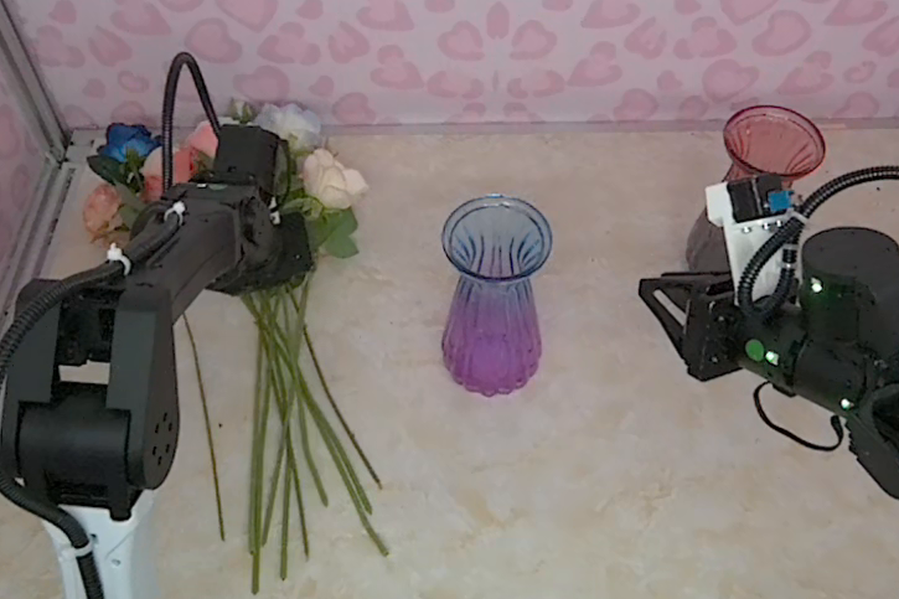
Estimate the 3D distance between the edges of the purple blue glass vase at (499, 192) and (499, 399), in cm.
23.9
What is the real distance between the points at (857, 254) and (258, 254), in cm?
52.4
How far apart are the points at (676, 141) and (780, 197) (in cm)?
59.3
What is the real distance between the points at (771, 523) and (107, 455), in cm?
63.9
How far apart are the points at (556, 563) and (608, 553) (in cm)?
5.1
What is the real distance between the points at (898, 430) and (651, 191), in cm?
64.8
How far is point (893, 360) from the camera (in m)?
0.561
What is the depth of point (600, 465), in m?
0.936
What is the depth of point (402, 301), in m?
1.066
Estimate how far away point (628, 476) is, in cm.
92.6
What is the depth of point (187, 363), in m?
1.006
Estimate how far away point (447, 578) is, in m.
0.867
